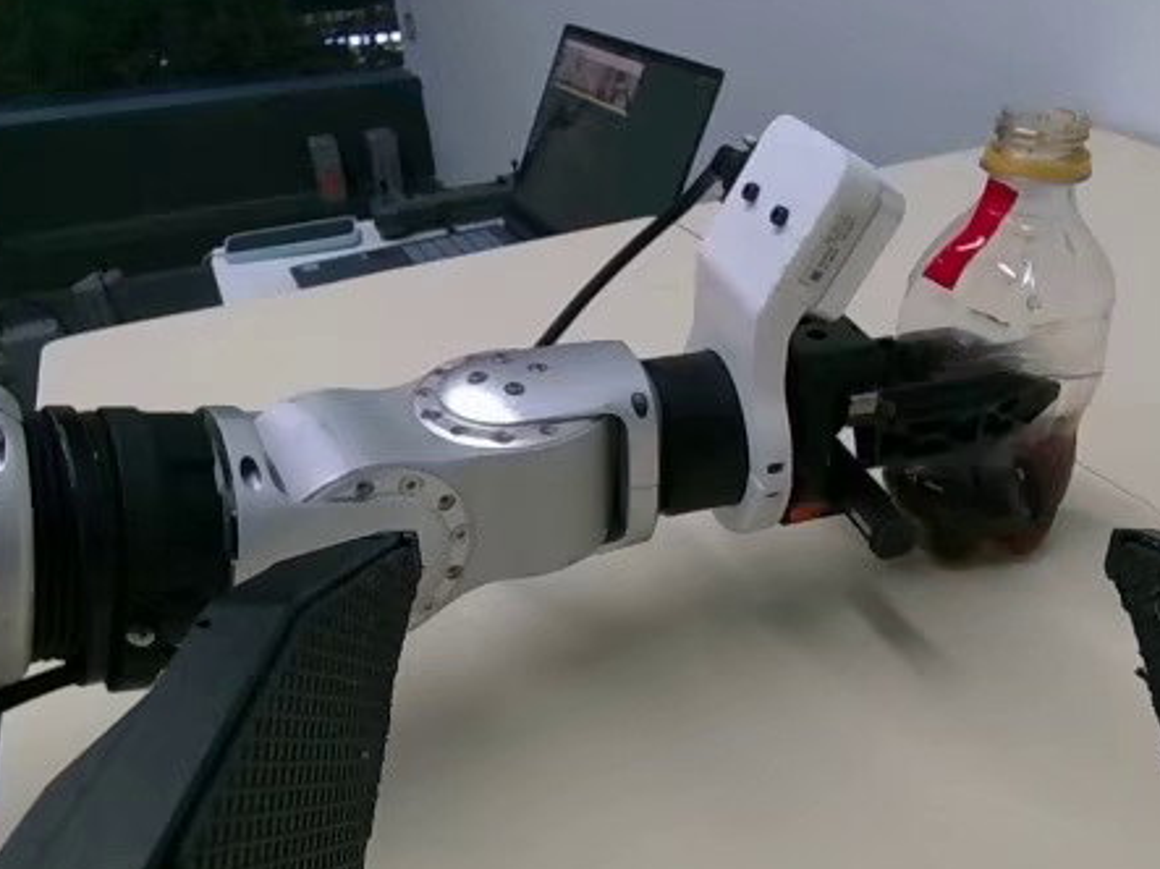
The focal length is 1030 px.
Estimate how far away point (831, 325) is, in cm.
29.9
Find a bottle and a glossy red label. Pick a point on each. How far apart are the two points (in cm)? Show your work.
Bottle: pixel (1014, 289), depth ≈ 30.8 cm
Glossy red label: pixel (996, 202), depth ≈ 31.0 cm
Gap in the image plane ≈ 2.7 cm
Depth gap = 31.0 - 30.8 = 0.2 cm
Total distance = √(gap in the image plane² + depth gap²) = √(2.7² + 0.2²) = 2.7 cm
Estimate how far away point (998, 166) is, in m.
0.307
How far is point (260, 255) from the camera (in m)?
1.211
